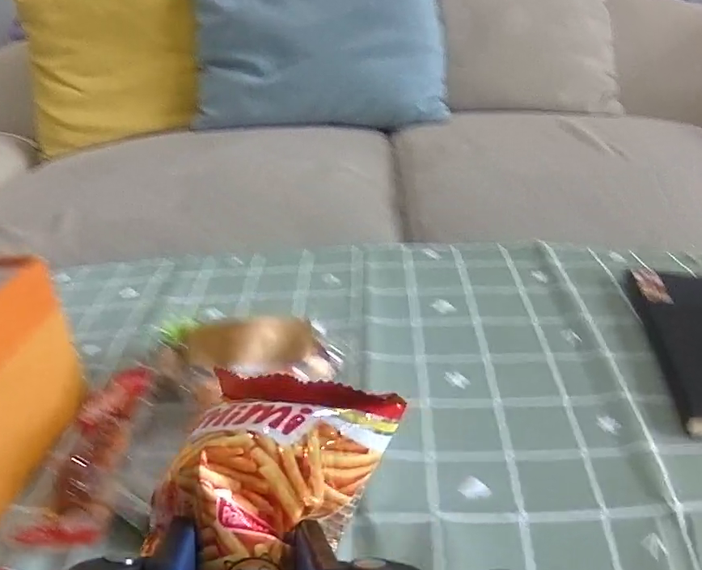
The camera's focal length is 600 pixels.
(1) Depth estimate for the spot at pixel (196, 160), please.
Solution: about 0.863 m
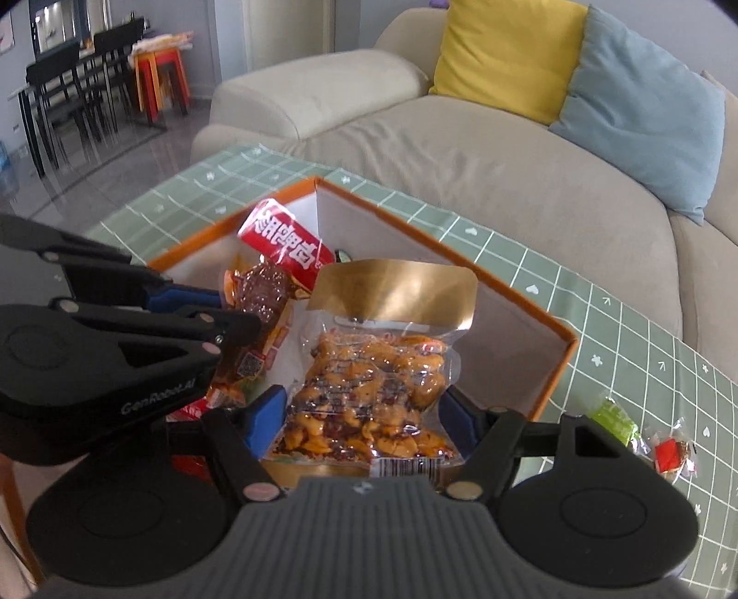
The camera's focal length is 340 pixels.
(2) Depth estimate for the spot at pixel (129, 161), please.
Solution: about 1.484 m
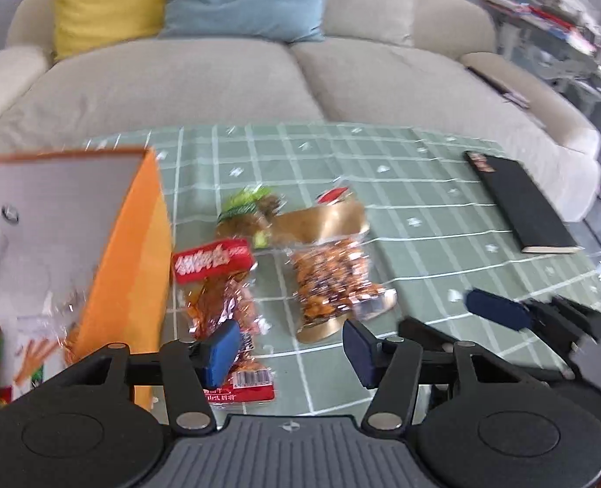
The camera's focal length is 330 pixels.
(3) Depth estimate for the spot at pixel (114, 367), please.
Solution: about 0.075 m
